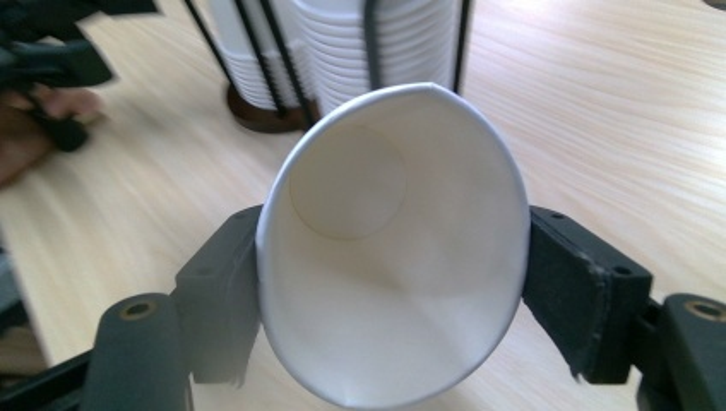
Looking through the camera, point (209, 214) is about 9 in away.
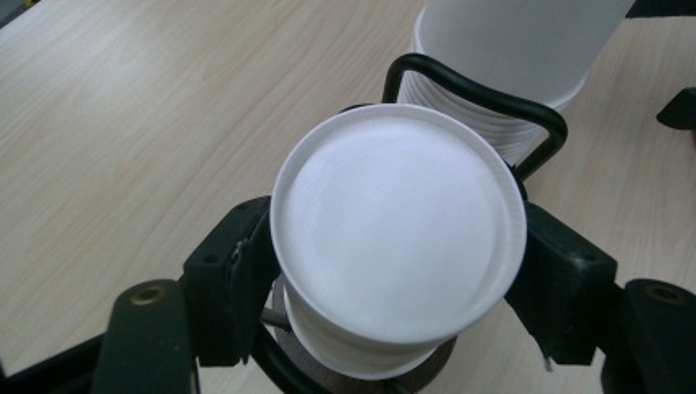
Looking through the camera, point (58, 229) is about 9 in away.
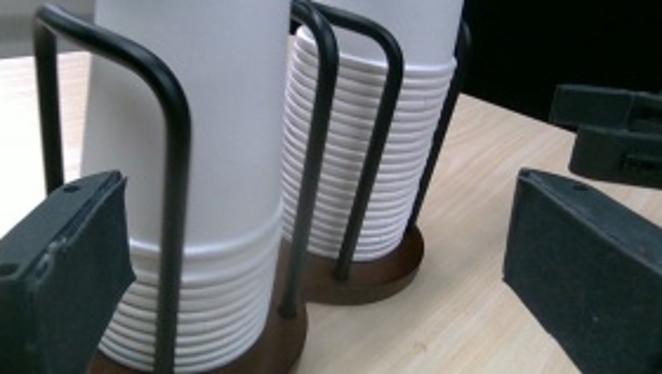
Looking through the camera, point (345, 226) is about 10 in away.
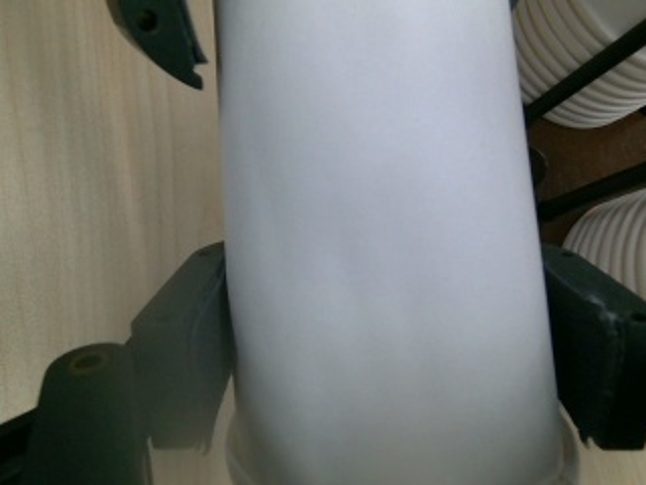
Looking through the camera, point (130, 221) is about 6 in away.
